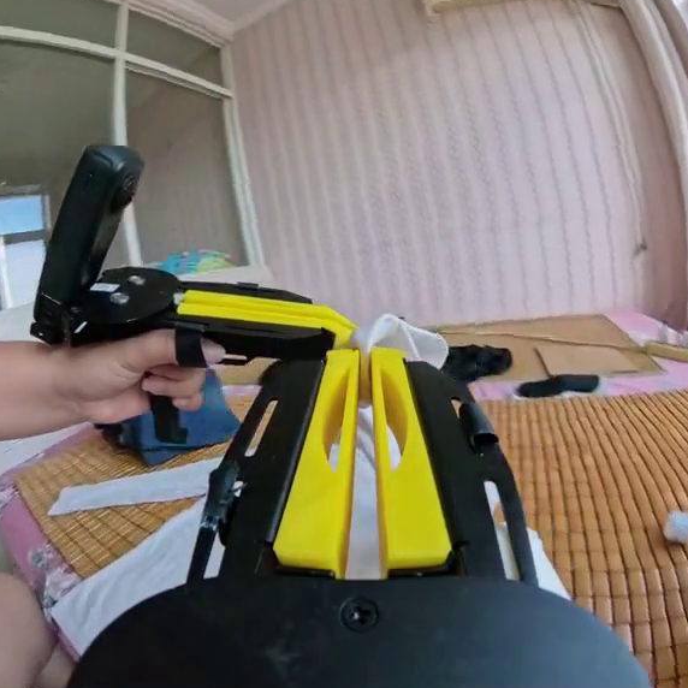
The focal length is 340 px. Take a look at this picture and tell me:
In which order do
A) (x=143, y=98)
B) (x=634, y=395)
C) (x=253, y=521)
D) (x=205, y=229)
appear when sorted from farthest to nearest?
(x=205, y=229), (x=143, y=98), (x=634, y=395), (x=253, y=521)

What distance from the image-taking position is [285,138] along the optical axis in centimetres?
201.5

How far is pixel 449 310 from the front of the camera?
1966 mm

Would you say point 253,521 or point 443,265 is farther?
point 443,265

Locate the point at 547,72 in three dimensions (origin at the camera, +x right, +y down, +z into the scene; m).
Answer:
(1.083, -1.486, 1.271)

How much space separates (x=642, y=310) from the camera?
1.451 meters

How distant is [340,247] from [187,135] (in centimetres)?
134.2

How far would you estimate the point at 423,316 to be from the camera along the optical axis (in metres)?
2.040

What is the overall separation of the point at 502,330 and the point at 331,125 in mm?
1600

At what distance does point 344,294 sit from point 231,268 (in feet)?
2.457

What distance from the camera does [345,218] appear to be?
6.716 ft

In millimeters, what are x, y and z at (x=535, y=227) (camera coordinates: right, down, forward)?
(1050, -645, 1616)

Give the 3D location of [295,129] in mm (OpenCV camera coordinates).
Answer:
(-337, -1412, 1970)

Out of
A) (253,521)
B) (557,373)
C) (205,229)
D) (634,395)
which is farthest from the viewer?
(205,229)

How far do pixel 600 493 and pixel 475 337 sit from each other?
113.4cm

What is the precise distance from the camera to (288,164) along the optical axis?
6.793ft

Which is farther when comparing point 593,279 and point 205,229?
point 205,229

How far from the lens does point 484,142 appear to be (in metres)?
1.572

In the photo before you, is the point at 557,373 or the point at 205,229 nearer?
the point at 557,373

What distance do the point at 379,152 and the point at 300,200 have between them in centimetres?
61.3

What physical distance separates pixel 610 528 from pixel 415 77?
2.198m

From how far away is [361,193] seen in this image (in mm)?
1956

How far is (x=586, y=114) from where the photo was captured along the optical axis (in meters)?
1.274
